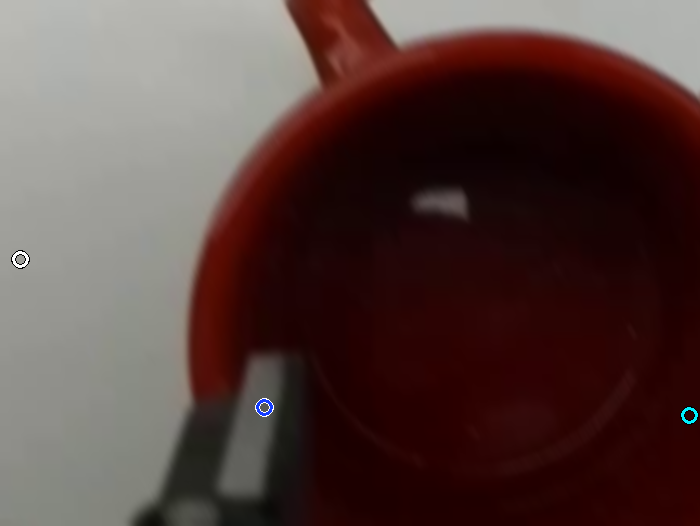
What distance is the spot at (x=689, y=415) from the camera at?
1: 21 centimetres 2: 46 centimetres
1: 21 centimetres
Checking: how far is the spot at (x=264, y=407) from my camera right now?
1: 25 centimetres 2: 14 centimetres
2: 14 centimetres
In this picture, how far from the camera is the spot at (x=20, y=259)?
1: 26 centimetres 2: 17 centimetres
1: 26 centimetres
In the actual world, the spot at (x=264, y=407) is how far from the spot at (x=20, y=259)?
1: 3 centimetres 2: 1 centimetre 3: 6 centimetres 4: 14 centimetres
4: 14 centimetres
